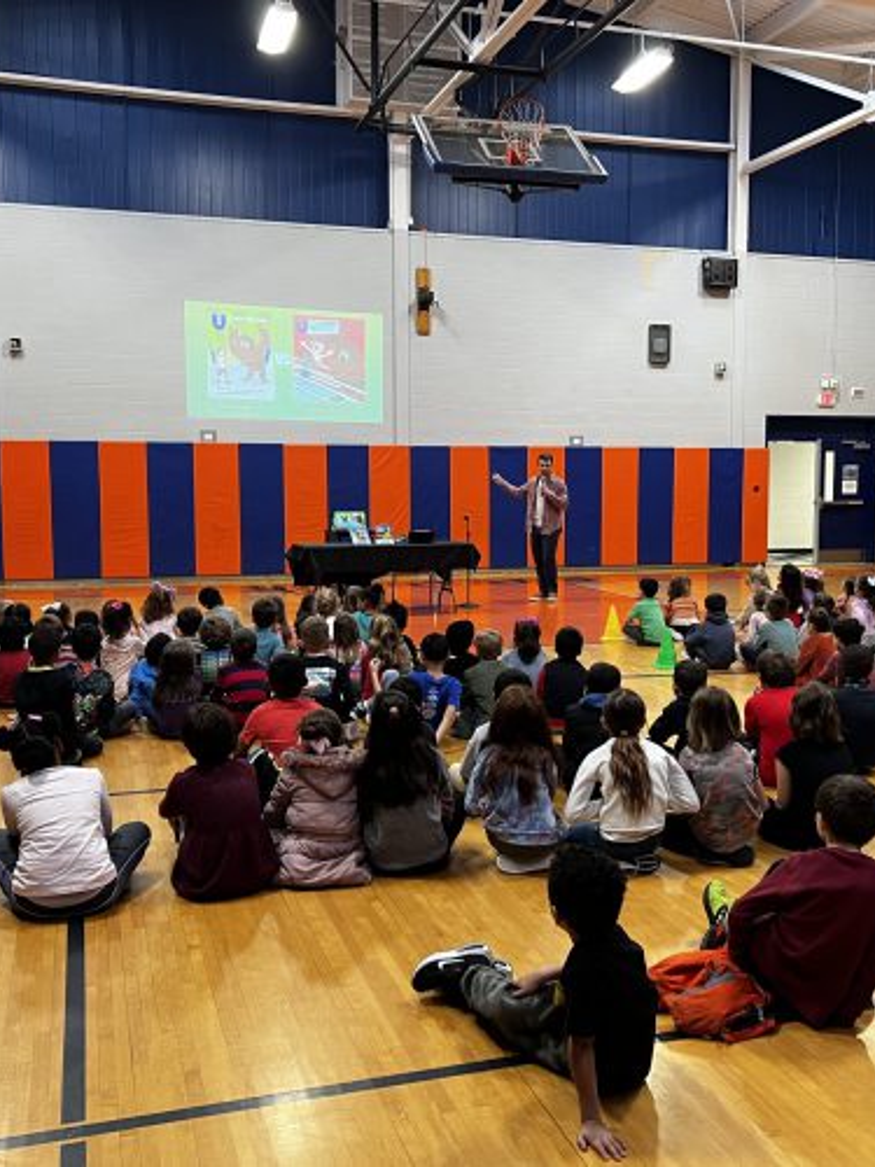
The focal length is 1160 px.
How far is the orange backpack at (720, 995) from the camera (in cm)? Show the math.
Endpoints: (658, 995), (769, 996)
True size ≈ 35.0 cm
Apparent size = √((769 - 658)² + (996 - 995)²) = 111 px
Depth = focal length · true size / apparent size = 1160 · 35.0 / 111 = 365.8 cm
